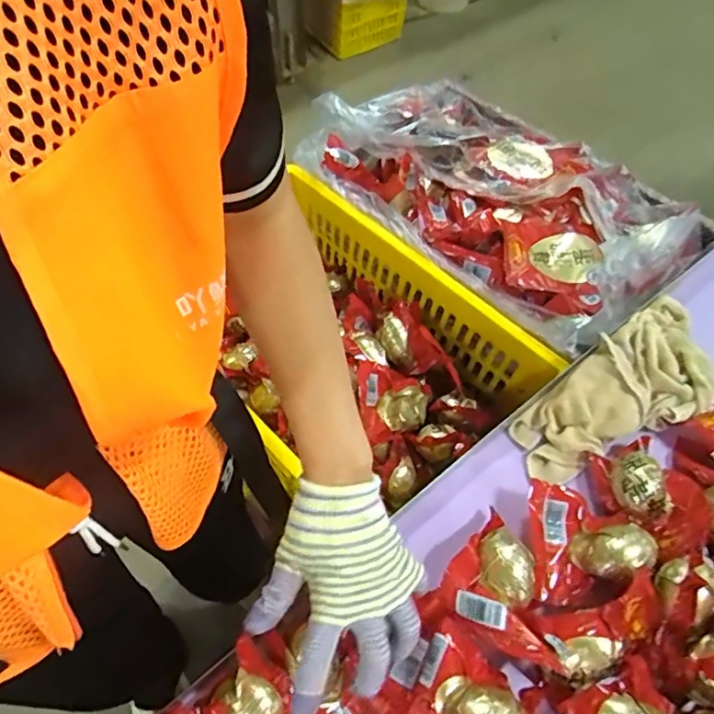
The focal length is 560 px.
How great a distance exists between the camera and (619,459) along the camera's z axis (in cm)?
53.4

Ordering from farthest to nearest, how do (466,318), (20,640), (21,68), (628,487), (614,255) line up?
(466,318) > (614,255) > (628,487) > (20,640) > (21,68)

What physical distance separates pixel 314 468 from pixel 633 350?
358mm

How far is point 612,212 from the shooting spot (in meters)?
0.702

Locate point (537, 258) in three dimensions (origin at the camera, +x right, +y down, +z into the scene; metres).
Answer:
(0.217, -0.122, 0.701)

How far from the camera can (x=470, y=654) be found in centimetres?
44.2

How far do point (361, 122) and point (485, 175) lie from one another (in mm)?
176

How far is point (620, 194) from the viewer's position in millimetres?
717

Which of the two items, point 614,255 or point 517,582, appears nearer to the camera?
point 517,582

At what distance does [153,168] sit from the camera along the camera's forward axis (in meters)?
0.216

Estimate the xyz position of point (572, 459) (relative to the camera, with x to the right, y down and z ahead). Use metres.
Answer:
(0.198, 0.094, 0.545)

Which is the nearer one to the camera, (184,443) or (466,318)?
(184,443)

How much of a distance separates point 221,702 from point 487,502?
0.897 ft

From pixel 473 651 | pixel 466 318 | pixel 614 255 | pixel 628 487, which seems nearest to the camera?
pixel 473 651

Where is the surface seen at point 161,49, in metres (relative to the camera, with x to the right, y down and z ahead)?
(-0.070, -0.110, 0.187)

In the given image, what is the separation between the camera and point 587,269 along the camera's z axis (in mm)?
676

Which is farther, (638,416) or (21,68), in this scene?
(638,416)

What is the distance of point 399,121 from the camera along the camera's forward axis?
0.754 metres

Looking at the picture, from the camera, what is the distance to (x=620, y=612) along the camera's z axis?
17.13 inches

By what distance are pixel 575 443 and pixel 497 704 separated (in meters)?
0.235

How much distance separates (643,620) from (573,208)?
0.467 m

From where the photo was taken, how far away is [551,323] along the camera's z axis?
0.631m

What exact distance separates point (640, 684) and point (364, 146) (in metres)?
0.627
